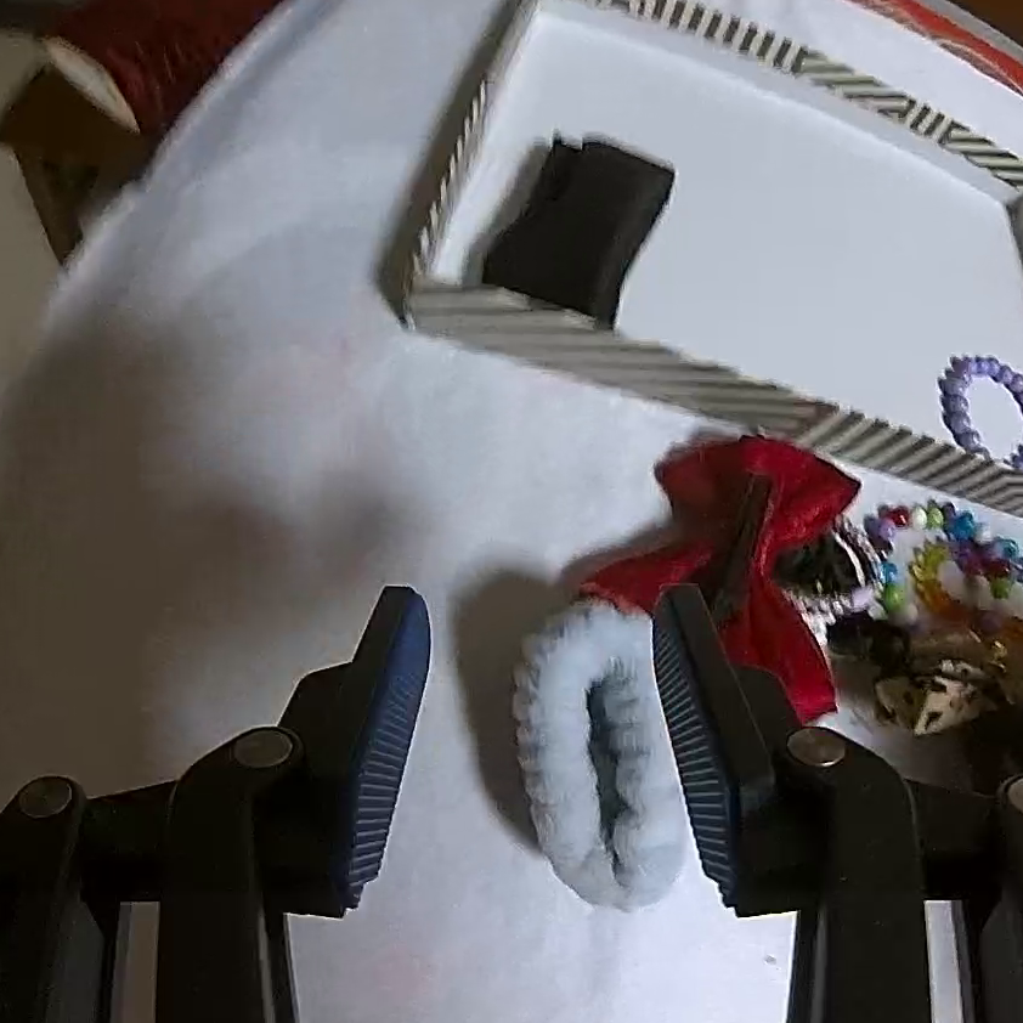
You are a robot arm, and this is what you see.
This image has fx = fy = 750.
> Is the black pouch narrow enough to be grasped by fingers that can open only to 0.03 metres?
No.
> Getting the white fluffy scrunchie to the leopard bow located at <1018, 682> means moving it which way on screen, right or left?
right
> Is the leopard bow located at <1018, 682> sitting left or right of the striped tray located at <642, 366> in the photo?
right
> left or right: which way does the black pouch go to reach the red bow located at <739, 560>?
right
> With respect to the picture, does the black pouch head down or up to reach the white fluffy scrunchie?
down
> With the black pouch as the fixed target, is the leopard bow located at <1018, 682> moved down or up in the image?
up
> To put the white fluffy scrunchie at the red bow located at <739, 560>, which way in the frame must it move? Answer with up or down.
up
